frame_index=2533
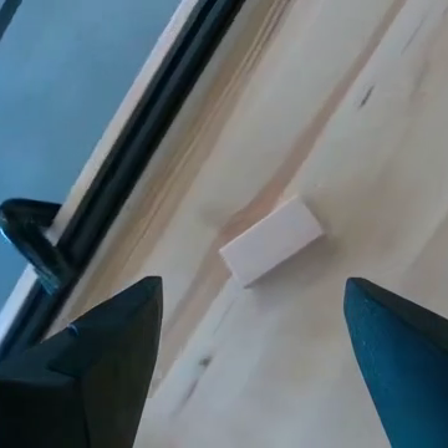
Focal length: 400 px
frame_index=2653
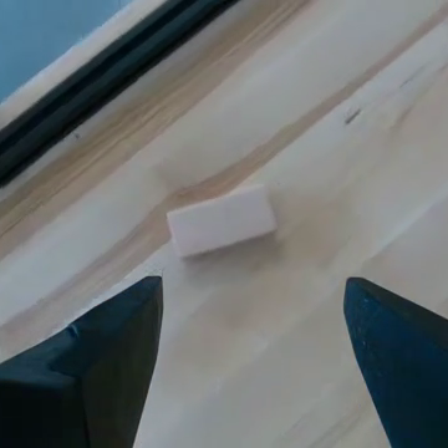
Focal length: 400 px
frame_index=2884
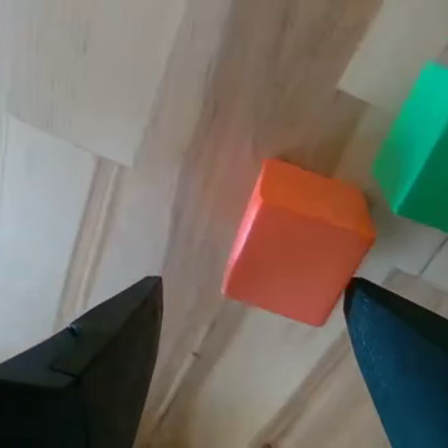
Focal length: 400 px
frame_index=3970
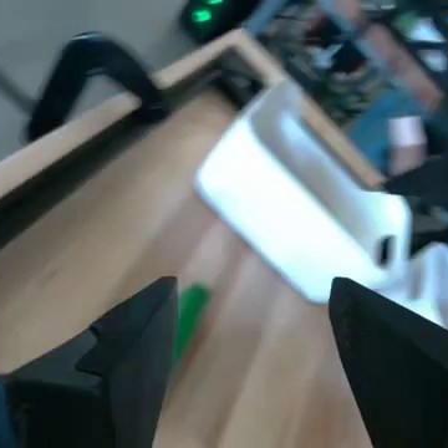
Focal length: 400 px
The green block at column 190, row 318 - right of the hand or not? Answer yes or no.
no

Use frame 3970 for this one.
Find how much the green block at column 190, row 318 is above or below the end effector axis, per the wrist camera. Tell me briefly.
Approximately 0.093 m down.

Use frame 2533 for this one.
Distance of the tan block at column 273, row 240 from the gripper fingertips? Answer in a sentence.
The gap is 0.138 m.

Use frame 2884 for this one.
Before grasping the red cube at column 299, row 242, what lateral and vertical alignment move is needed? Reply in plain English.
0.008 m to the right and 0.019 m up, then it's aligned.

